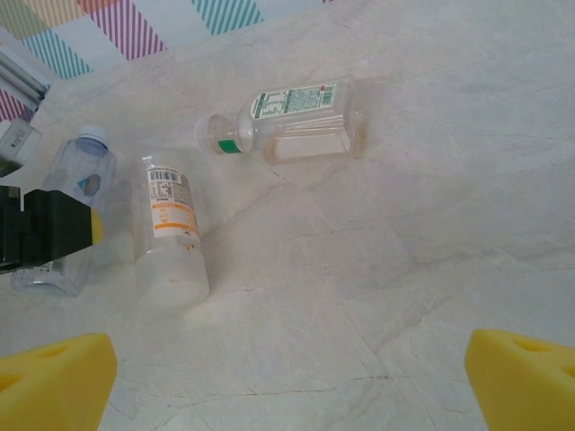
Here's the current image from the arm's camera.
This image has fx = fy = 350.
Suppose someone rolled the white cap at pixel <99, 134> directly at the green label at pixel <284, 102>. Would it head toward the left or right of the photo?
right
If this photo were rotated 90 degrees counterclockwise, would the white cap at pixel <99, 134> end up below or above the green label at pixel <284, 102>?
below
